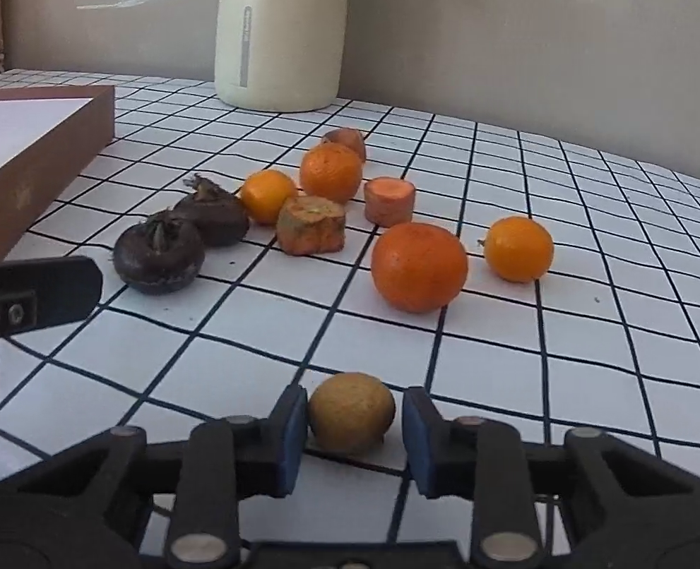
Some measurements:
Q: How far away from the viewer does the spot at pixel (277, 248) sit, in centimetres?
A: Maybe 27.4 centimetres.
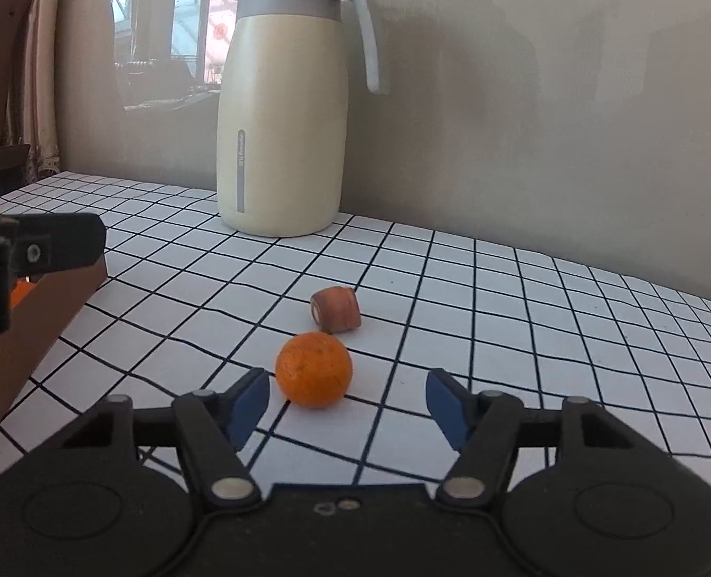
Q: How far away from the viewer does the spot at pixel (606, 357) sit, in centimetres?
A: Maybe 25.8 centimetres.
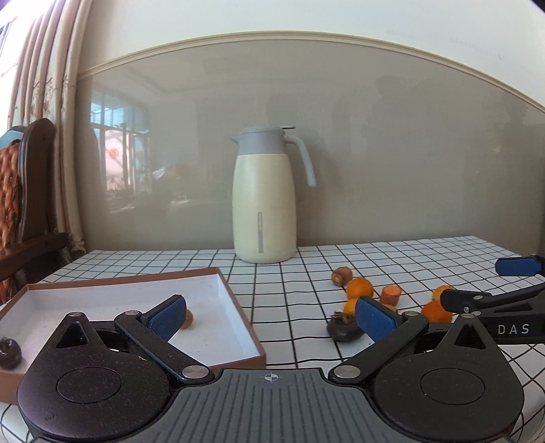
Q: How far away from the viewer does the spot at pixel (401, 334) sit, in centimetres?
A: Maybe 7.5 centimetres.
